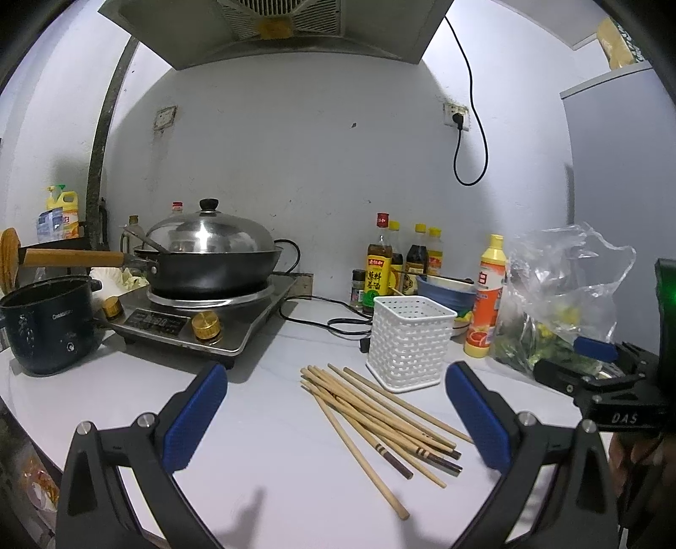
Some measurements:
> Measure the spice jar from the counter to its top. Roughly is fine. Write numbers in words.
Four inches
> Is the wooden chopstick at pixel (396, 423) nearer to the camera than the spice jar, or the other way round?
The wooden chopstick
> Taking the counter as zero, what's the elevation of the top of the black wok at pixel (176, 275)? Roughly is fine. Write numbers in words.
Seven inches
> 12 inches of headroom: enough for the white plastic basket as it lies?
Yes
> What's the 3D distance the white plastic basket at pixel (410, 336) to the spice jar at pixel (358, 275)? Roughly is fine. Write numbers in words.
Fifteen inches
